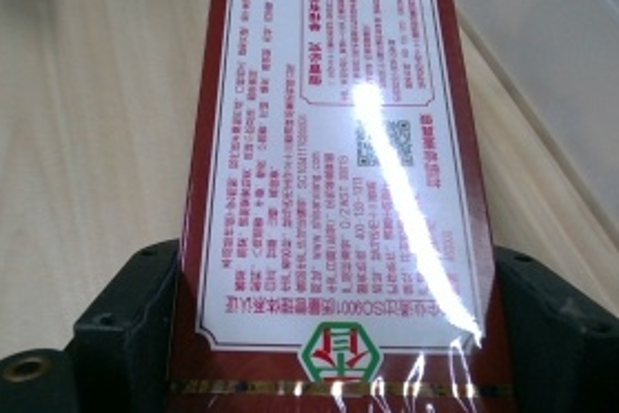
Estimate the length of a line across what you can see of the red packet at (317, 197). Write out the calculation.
Real size: about 5.0 cm
Edge pixels: (189, 197), (482, 197)
Apparent size = 482 - 189 = 293 px
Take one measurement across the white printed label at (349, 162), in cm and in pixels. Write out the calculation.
Real size: about 4.3 cm
Edge pixels: (214, 162), (458, 162)
Apparent size = 458 - 214 = 244 px
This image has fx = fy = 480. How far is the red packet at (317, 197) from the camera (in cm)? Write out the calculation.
Distance = focal length * real size / apparent size = 480 * 5.0 / 293 = 8.2 cm
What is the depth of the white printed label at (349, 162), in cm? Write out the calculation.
Distance = focal length * real size / apparent size = 480 * 4.3 / 244 = 8.5 cm
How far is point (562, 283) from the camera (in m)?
0.07
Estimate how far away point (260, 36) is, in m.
0.10
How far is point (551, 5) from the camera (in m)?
0.14
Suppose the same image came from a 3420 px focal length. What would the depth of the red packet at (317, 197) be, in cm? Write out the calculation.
Distance = focal length * real size / apparent size = 3420 * 5.0 / 293 = 58.4 cm
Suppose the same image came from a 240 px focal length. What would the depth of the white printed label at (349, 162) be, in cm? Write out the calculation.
Distance = focal length * real size / apparent size = 240 * 4.3 / 244 = 4.2 cm
